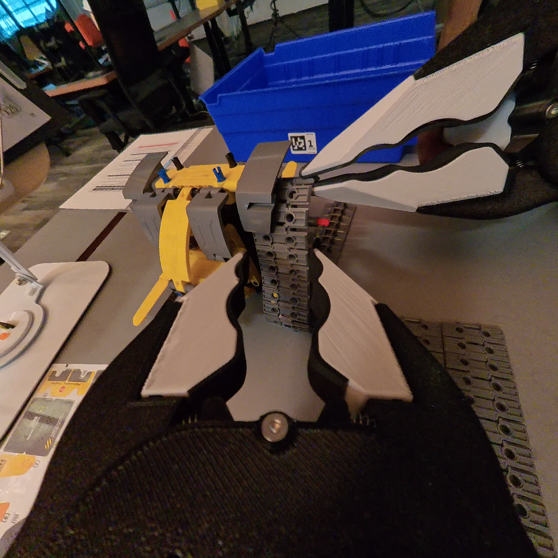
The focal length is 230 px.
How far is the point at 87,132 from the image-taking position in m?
3.41

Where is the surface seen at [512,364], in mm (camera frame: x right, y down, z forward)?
(162, 59, 162)

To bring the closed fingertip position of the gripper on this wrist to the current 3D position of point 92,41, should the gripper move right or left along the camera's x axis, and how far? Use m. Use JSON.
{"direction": "left", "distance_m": 2.064}

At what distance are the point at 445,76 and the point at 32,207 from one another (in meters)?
3.38

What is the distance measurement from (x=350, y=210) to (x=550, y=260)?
0.579 ft

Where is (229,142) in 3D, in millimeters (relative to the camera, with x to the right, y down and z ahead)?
(-81, -222, 381)

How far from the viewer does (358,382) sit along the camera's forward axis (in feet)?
0.21

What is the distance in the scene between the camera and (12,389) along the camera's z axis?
0.23 metres

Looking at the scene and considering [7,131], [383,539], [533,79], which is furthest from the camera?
[7,131]

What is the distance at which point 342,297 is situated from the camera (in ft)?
0.32

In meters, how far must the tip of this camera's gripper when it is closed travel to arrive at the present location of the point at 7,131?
0.27

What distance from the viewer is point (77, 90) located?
159.6 cm

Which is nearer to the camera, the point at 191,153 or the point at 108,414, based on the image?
the point at 108,414

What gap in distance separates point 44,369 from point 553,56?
1.406 feet

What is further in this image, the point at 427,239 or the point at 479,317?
the point at 427,239

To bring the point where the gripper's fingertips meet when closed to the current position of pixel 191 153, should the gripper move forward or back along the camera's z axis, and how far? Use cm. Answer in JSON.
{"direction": "forward", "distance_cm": 32.3}

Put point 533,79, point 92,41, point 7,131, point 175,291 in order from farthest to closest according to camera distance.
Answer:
point 92,41 → point 7,131 → point 175,291 → point 533,79

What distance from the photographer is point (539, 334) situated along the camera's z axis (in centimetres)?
16.9

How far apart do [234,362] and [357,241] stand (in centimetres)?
21.9

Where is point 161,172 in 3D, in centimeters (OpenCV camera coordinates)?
(-7.6, -6.9, 15.2)

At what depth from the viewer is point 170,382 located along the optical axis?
65 mm

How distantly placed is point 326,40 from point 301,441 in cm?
54.4

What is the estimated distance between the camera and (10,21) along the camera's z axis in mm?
4110

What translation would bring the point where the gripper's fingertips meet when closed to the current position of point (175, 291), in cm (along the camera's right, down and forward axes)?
(-7.7, 2.4, 2.2)

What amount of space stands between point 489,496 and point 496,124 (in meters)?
0.16

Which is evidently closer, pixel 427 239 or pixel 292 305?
pixel 292 305

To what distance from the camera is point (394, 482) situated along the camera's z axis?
44mm
